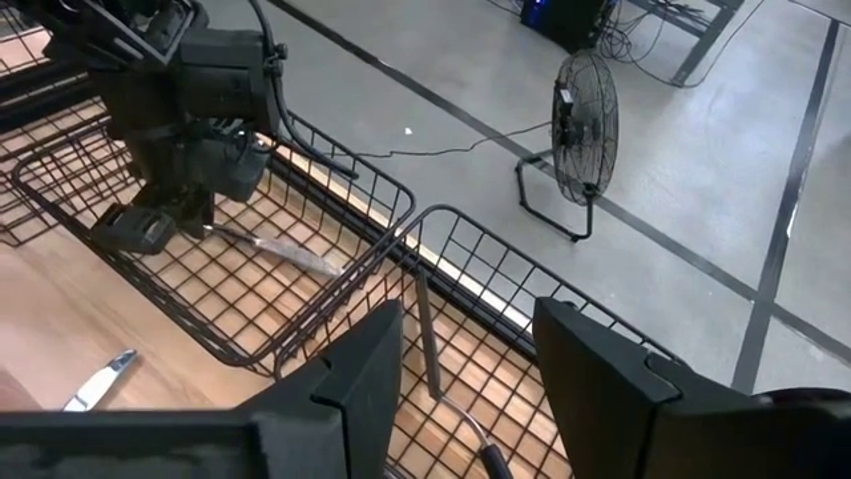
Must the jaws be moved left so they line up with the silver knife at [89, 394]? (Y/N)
Y.
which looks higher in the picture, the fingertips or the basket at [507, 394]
The fingertips.
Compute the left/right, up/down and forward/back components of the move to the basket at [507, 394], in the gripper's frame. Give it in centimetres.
Right: 6.5 cm; down: 25.1 cm; forward: 26.5 cm.
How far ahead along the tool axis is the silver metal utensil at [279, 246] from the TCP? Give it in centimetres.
About 36.6 cm.
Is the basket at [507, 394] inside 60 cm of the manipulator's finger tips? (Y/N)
Y.
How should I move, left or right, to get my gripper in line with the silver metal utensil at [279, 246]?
Left.
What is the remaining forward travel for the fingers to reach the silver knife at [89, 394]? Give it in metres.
About 0.206 m.
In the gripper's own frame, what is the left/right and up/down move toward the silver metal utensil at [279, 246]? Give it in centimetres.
Left: 18.9 cm; down: 12.6 cm.
